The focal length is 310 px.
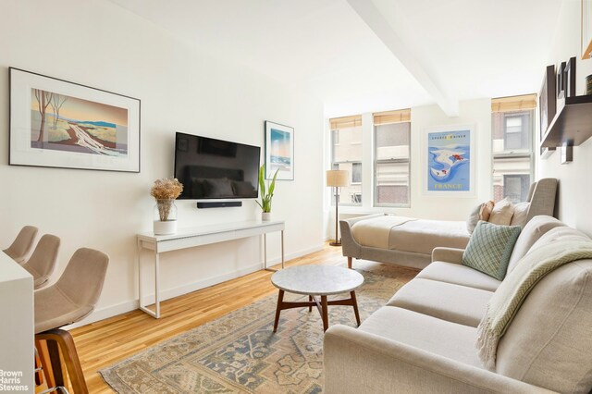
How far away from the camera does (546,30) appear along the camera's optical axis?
116 inches

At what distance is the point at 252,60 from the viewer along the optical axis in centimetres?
368

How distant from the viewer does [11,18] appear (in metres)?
2.11

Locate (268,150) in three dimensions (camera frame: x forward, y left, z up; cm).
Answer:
(425, 37, 63)

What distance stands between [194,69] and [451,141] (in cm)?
428

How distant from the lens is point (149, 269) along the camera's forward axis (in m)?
2.91

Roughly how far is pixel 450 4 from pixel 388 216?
292cm

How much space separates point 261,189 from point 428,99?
3251 mm

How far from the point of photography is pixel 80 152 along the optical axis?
2430 millimetres

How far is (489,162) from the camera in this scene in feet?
16.8

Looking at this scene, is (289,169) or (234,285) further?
(289,169)

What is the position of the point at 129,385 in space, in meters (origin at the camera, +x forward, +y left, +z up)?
(1.71, 0.91, -1.03)

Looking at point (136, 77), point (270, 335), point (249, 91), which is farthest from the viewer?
point (249, 91)

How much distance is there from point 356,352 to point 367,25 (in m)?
2.55

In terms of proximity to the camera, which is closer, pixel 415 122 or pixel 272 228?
pixel 272 228

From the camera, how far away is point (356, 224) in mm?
4090

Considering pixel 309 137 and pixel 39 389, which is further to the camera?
pixel 309 137

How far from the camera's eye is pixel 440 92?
408cm

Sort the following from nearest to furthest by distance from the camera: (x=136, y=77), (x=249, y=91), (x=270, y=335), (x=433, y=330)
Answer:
(x=433, y=330) < (x=270, y=335) < (x=136, y=77) < (x=249, y=91)

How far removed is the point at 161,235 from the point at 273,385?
5.26ft

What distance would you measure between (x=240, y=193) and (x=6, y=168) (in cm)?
211

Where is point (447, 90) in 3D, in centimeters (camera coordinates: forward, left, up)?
(427, -206, 146)

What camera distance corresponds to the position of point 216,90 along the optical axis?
3.54 metres
